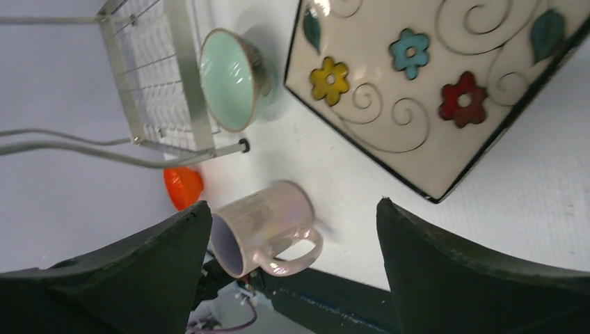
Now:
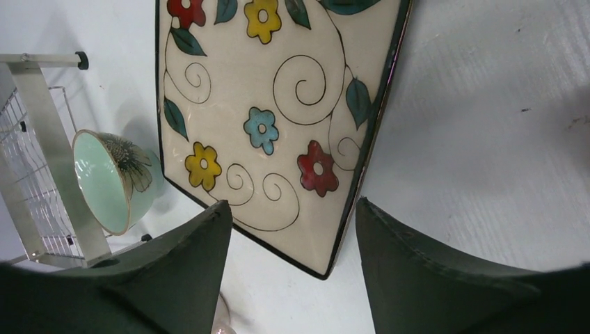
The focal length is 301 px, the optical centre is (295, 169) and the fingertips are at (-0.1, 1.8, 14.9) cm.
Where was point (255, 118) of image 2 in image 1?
[406, 40]
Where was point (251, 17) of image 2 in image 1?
out of view
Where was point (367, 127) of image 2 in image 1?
[549, 64]
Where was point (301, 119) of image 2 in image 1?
[462, 47]
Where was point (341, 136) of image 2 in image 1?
[508, 70]
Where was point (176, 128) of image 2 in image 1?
[311, 39]
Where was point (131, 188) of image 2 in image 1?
[258, 91]
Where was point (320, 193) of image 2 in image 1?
[459, 124]
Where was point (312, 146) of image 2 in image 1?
[465, 77]
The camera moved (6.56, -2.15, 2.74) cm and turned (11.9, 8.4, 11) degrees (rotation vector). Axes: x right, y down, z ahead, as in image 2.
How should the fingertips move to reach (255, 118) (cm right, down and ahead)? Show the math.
In image 1: (406, 40)
Lens distortion: small
Corrected for the turn = (406, 40) rotated by (-11.9, -8.4, -11) degrees = (335, 99)
Parallax in x = 335 - 255 = 80 px
Pixels from centre = 335 - 295 = 40 px
Depth = (focal length × move right - pixels from centre × move ahead) / parallax = (301 × 6.56 - 40 × 2.74) / 80 = (1974.56 - 109.6) / 80 = 1864.96 / 80 = 23.3 cm
Right of the camera = (x - centre x) × depth / focal length = (255 - 295) × 23.3 / 301 = -3.1 cm
Down from the camera = (y - centre y) × depth / focal length = (118 - 169) × 23.3 / 301 = -3.9 cm
From the fingertips = (right, down, depth) - fingertips = (-3.1, -3.9, 23.3) - (-0.1, 1.8, 14.9) = (-3.0, -5.7, 8.4) cm
Is that point where the fingertips would close? no
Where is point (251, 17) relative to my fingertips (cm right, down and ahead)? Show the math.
In image 1: out of view, so can't triangulate
Depth by eye ≈ 21.0 cm
Right of the camera = (x - centre x) × depth / focal length = (251 - 295) × 21.0 / 301 = -3.1 cm
Down from the camera = (y - centre y) × depth / focal length = (17 - 169) × 21.0 / 301 = -10.6 cm
From the fingertips = (right, down, depth) - fingertips = (-3.1, -10.6, 21.0) - (-0.1, 1.8, 14.9) = (-3.0, -12.4, 6.1) cm
Is that point where the fingertips would close? no
